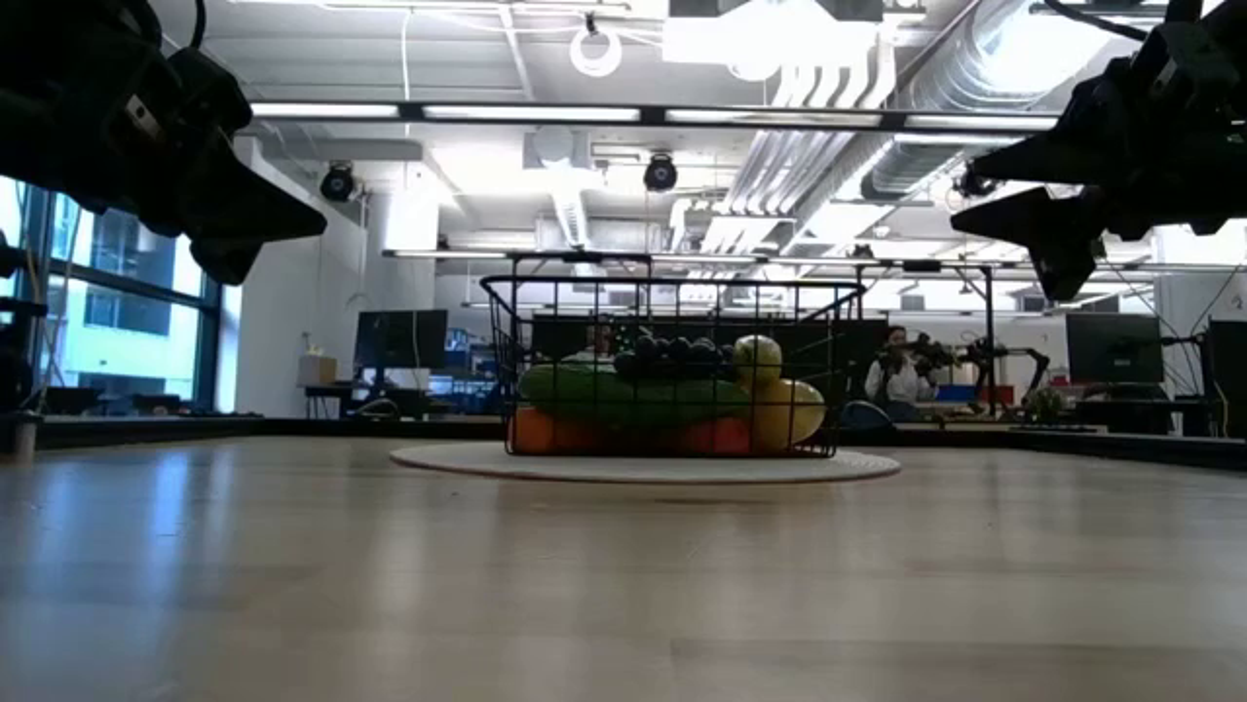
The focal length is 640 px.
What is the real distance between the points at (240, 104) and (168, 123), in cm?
6.1
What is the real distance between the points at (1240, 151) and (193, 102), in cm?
62.2
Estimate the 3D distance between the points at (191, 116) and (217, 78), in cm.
2.9
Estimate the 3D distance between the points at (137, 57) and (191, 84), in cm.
8.0
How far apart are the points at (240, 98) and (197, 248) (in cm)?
10.7
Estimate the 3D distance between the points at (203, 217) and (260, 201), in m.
0.032
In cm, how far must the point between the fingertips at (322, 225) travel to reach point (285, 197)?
2.6
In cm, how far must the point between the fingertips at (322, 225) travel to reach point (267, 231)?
3.1
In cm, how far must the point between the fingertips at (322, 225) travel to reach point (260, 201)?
3.6
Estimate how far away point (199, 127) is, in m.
0.412
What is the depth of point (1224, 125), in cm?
37.4
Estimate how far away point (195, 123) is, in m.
0.408
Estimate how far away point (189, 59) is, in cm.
39.6
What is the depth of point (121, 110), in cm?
31.2
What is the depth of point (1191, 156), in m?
0.366
